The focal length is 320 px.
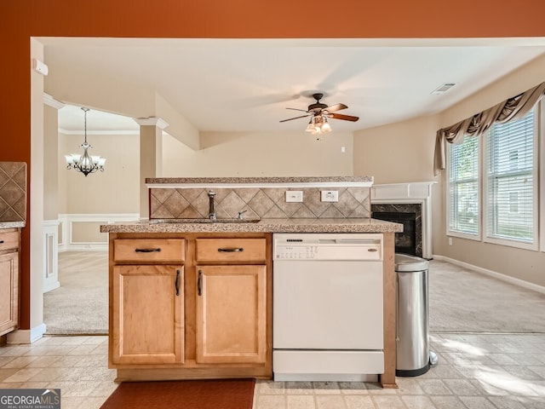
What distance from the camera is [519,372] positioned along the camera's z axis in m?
2.03

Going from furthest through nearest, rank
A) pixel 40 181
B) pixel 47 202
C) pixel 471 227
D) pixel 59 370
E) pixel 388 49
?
pixel 471 227, pixel 47 202, pixel 388 49, pixel 40 181, pixel 59 370

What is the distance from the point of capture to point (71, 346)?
240 centimetres

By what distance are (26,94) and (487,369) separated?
386 cm

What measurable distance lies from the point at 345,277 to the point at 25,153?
2.56 metres

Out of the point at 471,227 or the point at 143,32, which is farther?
the point at 471,227

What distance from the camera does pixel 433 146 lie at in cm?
611

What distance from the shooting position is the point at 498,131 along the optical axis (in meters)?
4.64

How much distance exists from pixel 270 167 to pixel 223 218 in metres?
5.25

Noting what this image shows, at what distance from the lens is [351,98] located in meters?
5.16

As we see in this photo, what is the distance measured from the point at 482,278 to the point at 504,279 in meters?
0.26

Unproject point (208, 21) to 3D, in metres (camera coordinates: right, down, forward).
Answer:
(-0.49, -1.38, 2.40)

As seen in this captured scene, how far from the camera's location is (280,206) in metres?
2.37

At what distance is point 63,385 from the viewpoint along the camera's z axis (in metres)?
1.90

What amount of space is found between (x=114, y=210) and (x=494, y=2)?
25.1 ft

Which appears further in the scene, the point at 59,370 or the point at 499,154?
the point at 499,154

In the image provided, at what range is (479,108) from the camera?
4934mm

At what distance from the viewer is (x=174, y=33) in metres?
2.39

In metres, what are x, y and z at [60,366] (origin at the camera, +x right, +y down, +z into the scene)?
(-1.41, 1.08, 2.11)

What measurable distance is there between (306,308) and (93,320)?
7.18 ft

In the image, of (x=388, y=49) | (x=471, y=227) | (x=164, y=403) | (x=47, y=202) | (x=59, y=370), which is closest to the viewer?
(x=164, y=403)

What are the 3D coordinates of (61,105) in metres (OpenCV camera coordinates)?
(-2.72, -1.28, 4.09)

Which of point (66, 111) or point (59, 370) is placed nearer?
point (59, 370)
